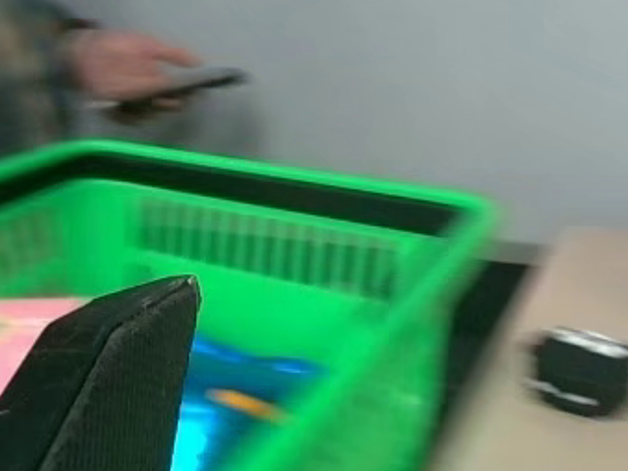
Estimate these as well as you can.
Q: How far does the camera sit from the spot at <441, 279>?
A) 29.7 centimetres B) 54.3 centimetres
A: A) 29.7 centimetres
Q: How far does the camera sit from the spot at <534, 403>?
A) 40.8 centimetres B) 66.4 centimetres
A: A) 40.8 centimetres
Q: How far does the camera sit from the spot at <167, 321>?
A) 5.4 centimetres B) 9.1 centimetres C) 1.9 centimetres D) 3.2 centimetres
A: B) 9.1 centimetres
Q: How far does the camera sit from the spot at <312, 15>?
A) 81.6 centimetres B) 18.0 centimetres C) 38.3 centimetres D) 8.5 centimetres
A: A) 81.6 centimetres
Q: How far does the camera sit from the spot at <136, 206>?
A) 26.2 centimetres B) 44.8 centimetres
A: B) 44.8 centimetres
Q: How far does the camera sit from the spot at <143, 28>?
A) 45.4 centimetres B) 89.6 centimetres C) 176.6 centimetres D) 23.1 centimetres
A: B) 89.6 centimetres
